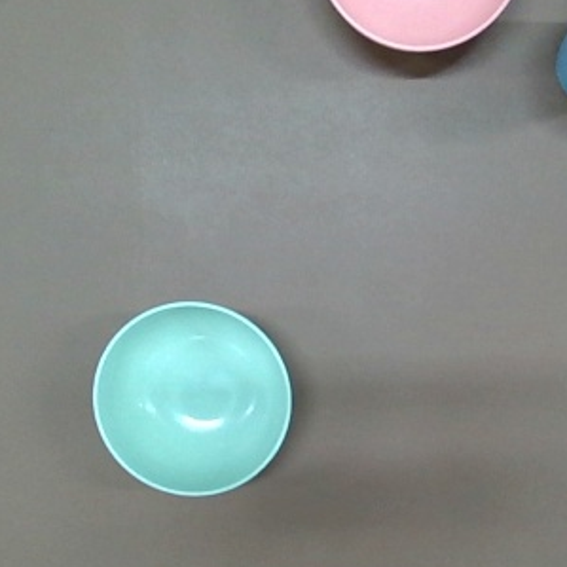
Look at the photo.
**What depth does the camera see the blue bowl at column 194, row 389 at? Report lengths in cm.**
around 54.3 cm

**To pick up the blue bowl at column 194, row 389, how wide is it across? Report lengths in cm.**
around 13.8 cm

